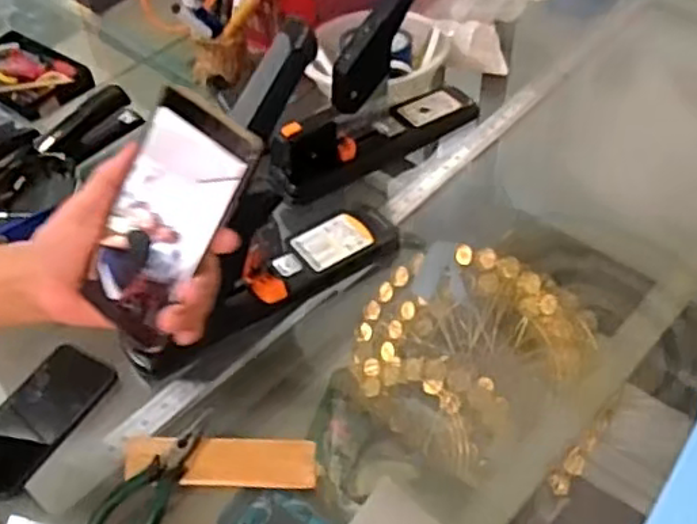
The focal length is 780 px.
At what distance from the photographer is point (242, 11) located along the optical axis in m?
1.080

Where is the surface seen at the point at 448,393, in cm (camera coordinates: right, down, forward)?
(18.8, 24.8, 147.1)

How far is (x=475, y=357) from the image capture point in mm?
1646

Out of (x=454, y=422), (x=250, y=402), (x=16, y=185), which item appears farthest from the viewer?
(x=250, y=402)

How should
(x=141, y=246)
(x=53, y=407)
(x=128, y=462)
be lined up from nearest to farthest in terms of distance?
(x=141, y=246) < (x=128, y=462) < (x=53, y=407)

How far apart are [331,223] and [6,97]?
635 millimetres

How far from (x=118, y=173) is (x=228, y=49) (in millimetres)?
635

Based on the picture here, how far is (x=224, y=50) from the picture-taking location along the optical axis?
1.107m

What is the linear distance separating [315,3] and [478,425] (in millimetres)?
818

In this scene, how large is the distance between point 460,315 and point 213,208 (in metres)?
1.209

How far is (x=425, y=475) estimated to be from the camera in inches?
61.60

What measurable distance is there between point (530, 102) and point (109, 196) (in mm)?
752

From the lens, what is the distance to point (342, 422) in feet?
5.084

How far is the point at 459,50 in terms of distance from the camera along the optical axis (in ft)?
3.703

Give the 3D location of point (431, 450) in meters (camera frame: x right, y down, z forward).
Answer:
(0.165, 0.374, 1.537)

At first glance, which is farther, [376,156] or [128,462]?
[376,156]

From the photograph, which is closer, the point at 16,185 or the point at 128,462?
the point at 128,462

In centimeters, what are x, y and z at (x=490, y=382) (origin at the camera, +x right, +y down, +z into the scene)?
(28.3, 24.2, 156.2)

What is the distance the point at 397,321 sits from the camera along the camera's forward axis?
1.710 meters

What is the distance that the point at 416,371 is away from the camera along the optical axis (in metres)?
1.546

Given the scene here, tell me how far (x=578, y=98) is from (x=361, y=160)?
92.5 centimetres

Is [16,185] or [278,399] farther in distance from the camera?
[278,399]

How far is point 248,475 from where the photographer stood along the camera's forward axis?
0.717 meters
